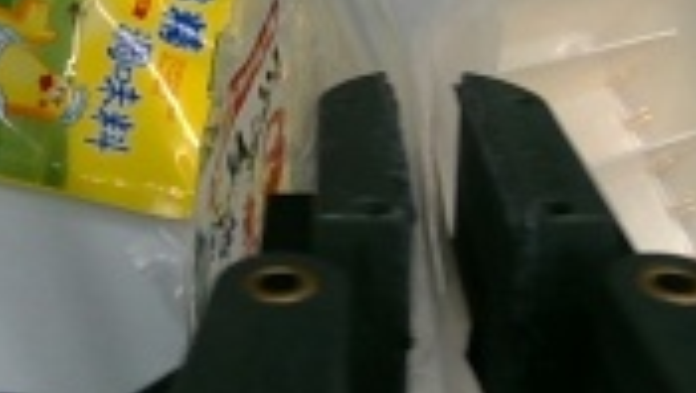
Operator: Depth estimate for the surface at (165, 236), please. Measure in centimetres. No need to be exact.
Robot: 37 cm
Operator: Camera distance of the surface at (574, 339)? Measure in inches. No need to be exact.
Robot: 3 in
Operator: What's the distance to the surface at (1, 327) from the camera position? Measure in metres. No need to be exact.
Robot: 0.34 m
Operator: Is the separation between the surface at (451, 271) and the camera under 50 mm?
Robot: No
